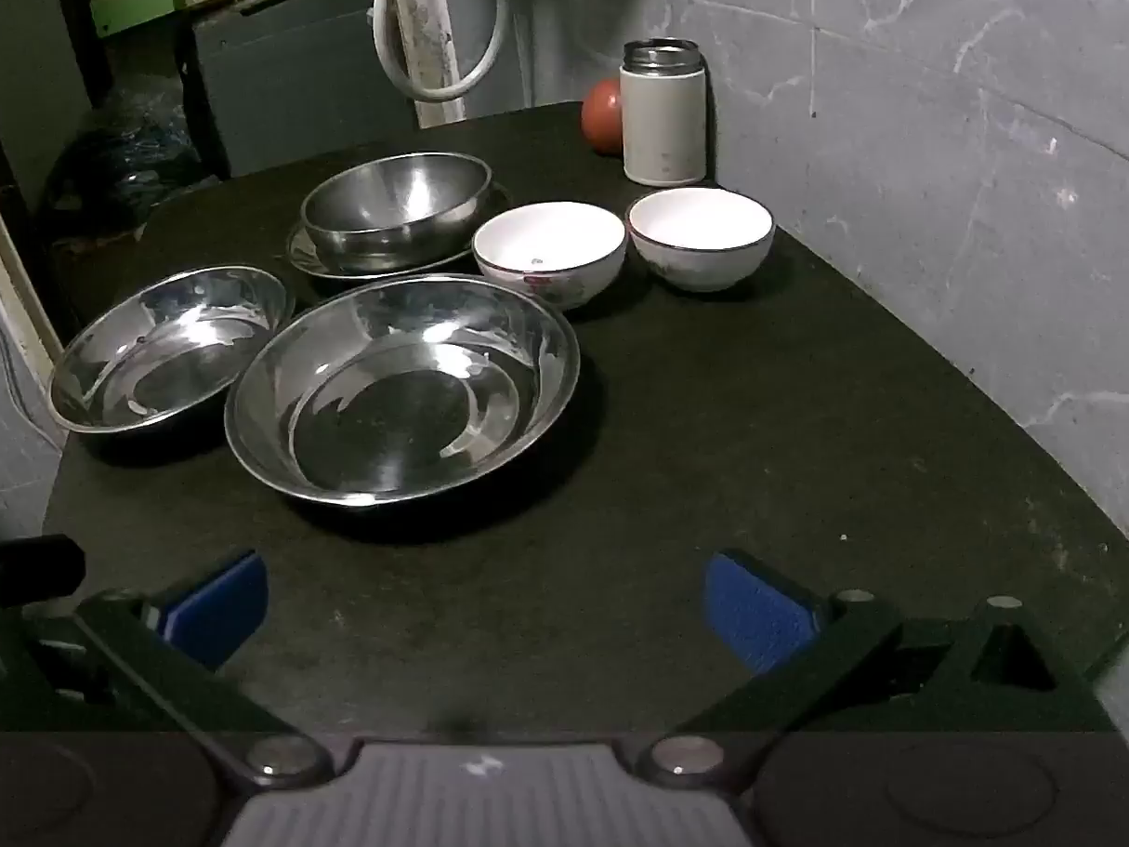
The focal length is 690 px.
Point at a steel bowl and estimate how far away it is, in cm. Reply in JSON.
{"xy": [402, 390], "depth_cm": 34.5}
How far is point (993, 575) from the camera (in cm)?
20.8
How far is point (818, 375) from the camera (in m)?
0.315
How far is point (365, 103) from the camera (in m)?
1.218
